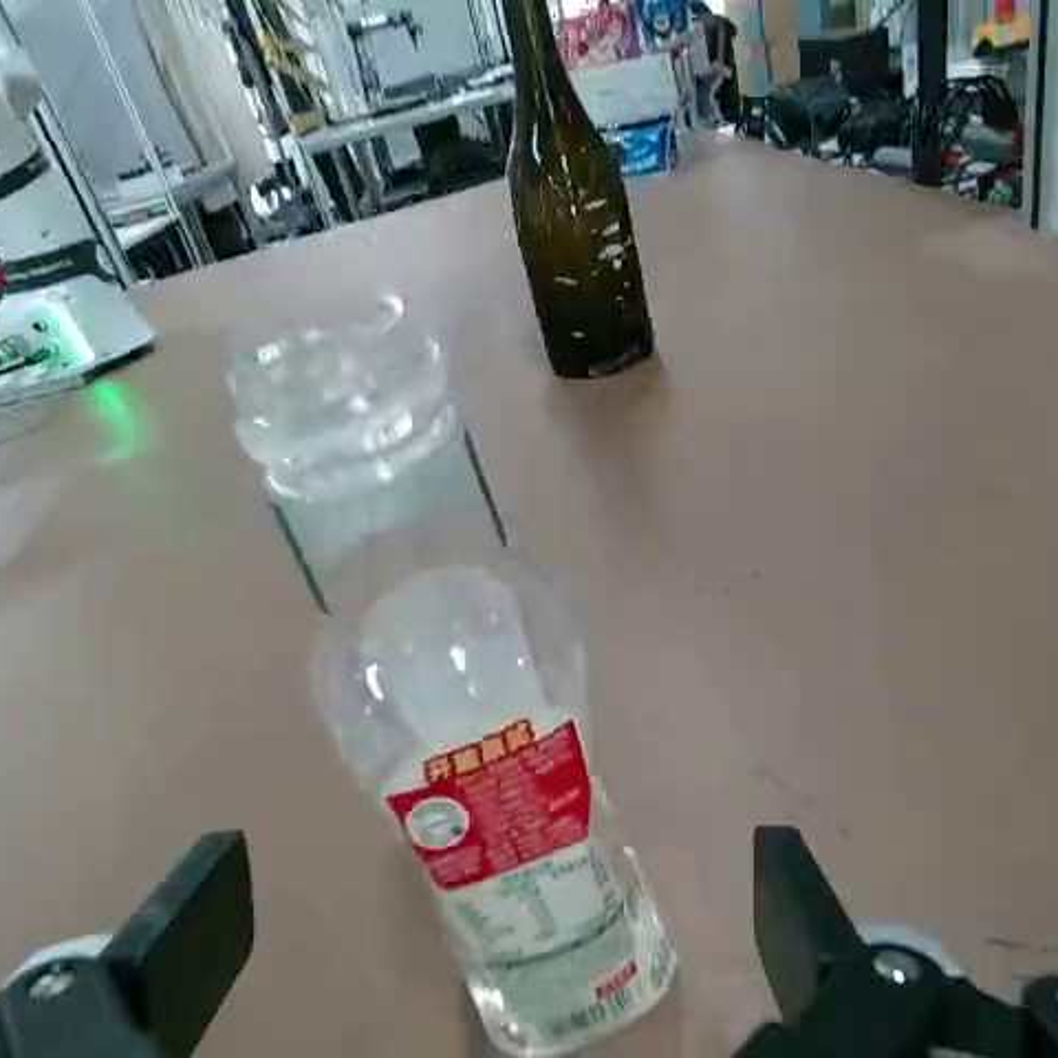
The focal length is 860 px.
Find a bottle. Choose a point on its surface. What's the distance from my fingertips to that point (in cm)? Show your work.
Where the fingertips would meet: pixel (509, 831), depth ≈ 15.6 cm
Bottle: pixel (565, 177), depth ≈ 59.2 cm
Ahead = object depth − fingertip depth = 59.2 − 15.6 = 43.6 cm
Right of the fingertips ≈ 1.5 cm
Down from the fingertips ≈ -30.2 cm
Total distance = √(ahead² + right² + down²) = √(43.6² + 1.5² + (-30.2)²) = 53.1 cm
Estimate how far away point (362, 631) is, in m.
0.155
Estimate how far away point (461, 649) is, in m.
0.164
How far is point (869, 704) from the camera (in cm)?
31.1
